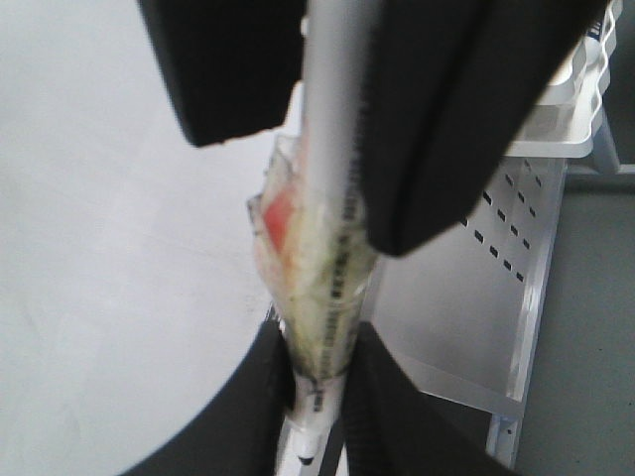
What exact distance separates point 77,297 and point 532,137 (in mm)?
402

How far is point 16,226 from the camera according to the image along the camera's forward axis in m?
0.155

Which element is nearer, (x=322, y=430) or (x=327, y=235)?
(x=327, y=235)

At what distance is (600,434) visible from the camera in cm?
82.8

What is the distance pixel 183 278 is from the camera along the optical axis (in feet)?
0.666

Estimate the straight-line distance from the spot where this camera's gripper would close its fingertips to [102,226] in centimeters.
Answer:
10.2

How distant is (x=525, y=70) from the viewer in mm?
48

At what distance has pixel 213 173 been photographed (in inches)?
8.36

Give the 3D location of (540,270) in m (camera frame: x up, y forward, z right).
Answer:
(-0.062, 0.590, 0.266)

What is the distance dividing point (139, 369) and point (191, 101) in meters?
0.145

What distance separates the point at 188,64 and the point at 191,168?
0.133 metres

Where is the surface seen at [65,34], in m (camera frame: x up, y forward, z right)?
(0.061, 0.163, -0.083)

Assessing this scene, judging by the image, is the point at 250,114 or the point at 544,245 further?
the point at 544,245

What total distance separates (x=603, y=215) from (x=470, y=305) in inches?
26.38

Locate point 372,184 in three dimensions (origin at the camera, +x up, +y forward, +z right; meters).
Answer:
(0.004, 0.059, 0.007)

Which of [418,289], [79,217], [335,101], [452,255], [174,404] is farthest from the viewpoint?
[452,255]

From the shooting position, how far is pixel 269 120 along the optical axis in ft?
0.303

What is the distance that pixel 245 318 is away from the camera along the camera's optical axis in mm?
231

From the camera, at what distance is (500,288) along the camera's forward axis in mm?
511

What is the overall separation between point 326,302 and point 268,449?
0.087ft

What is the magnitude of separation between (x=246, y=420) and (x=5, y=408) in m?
0.125

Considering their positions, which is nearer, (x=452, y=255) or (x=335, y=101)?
(x=335, y=101)

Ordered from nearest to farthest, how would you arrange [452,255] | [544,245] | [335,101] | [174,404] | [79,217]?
[335,101] < [79,217] < [174,404] < [452,255] < [544,245]

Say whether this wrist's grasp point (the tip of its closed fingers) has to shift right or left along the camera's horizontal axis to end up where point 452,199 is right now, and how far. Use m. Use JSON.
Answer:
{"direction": "right", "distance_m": 0.017}

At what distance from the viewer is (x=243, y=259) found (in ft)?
0.748

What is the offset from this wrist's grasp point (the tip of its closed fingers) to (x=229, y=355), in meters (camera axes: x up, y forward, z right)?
(-0.030, 0.109, -0.040)

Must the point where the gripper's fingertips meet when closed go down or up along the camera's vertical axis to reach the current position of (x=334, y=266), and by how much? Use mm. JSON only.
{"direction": "up", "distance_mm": 25}
